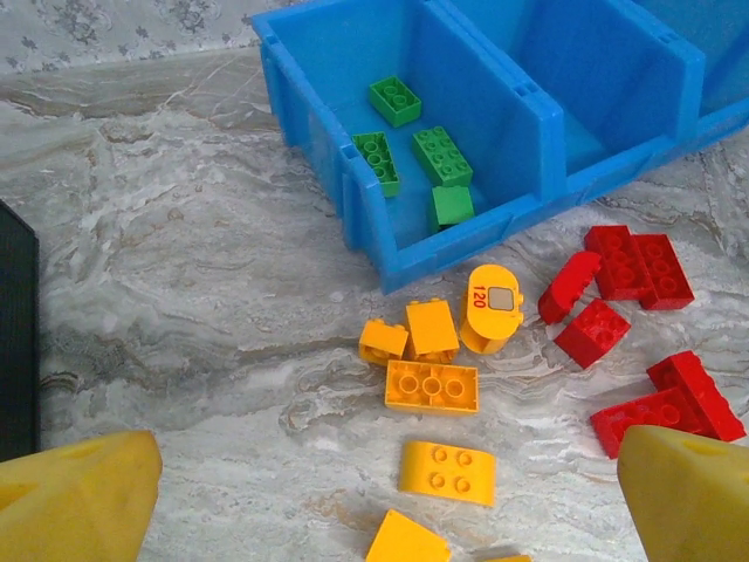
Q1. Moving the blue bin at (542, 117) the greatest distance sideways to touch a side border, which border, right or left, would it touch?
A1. left

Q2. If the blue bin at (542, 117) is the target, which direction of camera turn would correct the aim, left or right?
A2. right

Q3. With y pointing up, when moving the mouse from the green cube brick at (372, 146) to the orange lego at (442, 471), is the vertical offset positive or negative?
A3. negative

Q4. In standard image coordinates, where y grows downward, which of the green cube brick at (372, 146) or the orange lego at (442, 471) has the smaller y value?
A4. the green cube brick

